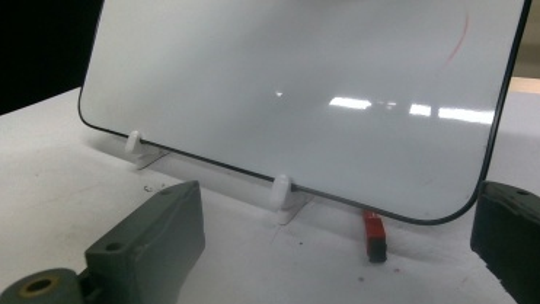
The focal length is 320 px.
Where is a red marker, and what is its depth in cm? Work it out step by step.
Position in the image: (374, 234)
Opposite edges: (373, 213), (377, 262)
Apparent size = sqrt((377 - 373)^2 + (262 - 213)^2) = 49 px
Physical size ≈ 3.0 cm
Depth = focal length * physical size / apparent size = 320 * 3.0 / 49 = 19.6 cm
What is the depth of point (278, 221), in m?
0.226
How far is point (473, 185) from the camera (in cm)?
16.6
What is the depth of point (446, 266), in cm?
18.2
